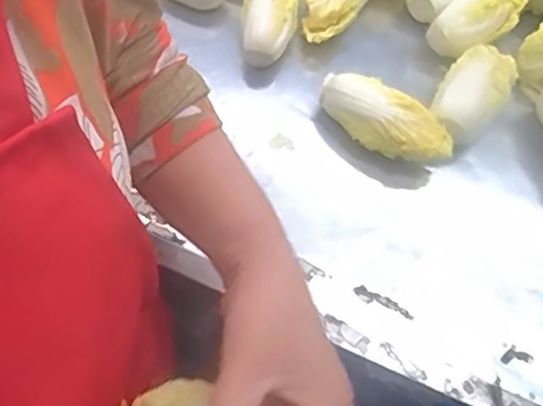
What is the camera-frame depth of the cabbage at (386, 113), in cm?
54.2
